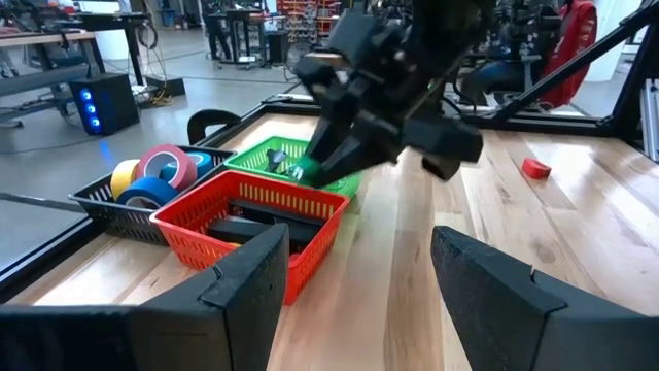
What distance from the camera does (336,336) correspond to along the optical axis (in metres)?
0.254

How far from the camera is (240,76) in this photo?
3531 mm

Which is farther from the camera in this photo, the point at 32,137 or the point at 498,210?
the point at 32,137

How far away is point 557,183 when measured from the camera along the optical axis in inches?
18.16

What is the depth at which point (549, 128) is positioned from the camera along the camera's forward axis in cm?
64.5

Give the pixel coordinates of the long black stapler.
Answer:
[270,217]

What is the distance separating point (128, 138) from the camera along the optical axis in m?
2.369

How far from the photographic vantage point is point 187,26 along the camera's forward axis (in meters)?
4.067

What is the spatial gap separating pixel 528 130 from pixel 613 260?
393 mm

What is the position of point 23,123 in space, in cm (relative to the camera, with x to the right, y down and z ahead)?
(-249.4, -52.7, 266.1)

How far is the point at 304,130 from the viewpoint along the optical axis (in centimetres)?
65.9

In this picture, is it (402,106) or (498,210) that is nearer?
(402,106)

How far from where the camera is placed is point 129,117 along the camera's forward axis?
2583 millimetres

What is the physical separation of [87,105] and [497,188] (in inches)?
109.23

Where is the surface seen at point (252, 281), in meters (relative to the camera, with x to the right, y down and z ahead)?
(-0.017, 0.020, 0.071)

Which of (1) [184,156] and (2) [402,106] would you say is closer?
(2) [402,106]

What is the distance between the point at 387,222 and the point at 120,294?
27.2 centimetres

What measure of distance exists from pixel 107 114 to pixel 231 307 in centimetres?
290.6
